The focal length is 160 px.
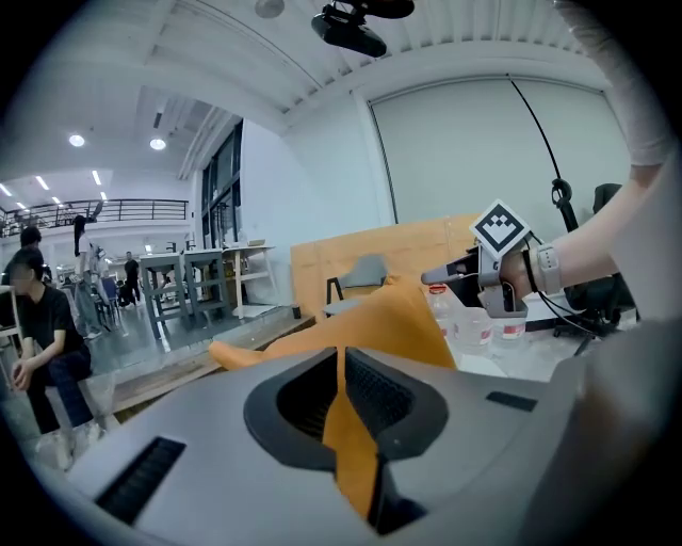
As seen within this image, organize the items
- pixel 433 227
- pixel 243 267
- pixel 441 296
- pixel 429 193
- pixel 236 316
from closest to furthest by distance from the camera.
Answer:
pixel 441 296 < pixel 433 227 < pixel 429 193 < pixel 236 316 < pixel 243 267

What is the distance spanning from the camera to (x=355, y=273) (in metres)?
1.35

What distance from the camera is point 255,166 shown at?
2.16m

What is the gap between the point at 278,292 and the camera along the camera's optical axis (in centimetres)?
189.5

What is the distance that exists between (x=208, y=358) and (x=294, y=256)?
4.171 ft

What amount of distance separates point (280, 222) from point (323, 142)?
1.10 metres

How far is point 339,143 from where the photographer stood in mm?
1445

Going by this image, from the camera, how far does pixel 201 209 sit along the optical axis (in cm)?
445.2

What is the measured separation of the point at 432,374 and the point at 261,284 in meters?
2.30

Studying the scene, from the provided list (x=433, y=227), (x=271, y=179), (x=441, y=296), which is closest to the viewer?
(x=441, y=296)

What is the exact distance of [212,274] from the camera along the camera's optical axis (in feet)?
5.71

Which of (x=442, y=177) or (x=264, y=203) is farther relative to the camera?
(x=264, y=203)

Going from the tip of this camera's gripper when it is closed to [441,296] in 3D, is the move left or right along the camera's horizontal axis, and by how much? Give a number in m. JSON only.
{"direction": "right", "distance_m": 0.673}

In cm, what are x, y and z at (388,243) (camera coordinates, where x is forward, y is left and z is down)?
(129.7, -41.4, -22.9)

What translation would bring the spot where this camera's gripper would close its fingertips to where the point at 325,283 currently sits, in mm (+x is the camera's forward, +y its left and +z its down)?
(1510, 140, 67)

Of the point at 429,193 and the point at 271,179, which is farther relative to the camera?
the point at 271,179

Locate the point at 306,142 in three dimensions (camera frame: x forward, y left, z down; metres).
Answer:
(1.641, 0.391, -1.571)

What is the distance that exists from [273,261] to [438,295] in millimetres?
1959

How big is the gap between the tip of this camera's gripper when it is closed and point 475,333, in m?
1.14

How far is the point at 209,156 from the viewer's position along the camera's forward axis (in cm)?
382.6

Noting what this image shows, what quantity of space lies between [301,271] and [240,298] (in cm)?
70.1

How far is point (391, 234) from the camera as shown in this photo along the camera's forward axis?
50.17 inches

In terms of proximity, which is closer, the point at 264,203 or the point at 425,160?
the point at 425,160

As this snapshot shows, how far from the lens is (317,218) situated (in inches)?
66.43

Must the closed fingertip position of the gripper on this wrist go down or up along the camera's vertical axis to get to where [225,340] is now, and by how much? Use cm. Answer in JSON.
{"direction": "down", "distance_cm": 52.7}

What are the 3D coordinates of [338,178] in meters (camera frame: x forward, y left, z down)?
(1.510, 0.002, -0.943)

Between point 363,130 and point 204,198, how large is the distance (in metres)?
5.89
